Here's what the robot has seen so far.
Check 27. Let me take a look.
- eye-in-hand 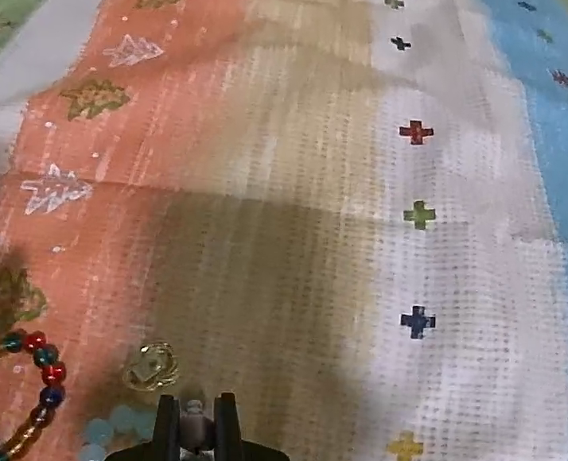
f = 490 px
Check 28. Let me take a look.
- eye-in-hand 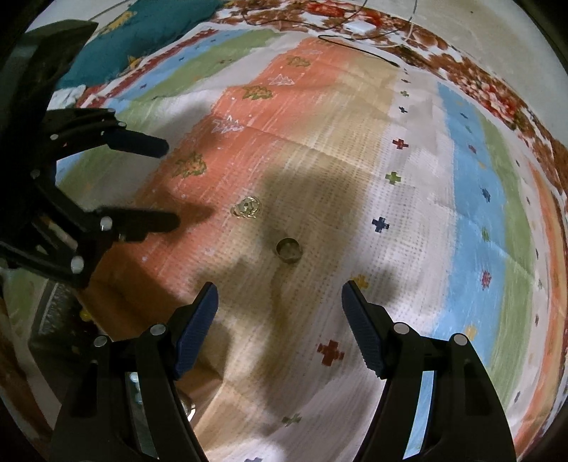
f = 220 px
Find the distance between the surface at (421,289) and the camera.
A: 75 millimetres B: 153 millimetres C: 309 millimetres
B: 153 millimetres
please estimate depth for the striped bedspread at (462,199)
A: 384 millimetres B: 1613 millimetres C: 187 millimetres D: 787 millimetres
C: 187 millimetres
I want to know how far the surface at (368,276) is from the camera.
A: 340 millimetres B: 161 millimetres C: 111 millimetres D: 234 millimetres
B: 161 millimetres
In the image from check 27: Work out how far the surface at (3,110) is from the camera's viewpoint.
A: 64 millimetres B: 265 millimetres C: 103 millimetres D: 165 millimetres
B: 265 millimetres
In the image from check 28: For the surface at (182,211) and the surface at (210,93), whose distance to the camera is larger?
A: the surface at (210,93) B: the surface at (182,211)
A: the surface at (210,93)
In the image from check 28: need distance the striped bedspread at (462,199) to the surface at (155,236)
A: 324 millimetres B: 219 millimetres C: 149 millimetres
A: 324 millimetres
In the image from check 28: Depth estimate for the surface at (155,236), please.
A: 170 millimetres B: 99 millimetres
A: 170 millimetres
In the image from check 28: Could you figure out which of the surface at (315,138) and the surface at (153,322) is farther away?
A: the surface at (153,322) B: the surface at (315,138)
B: the surface at (315,138)
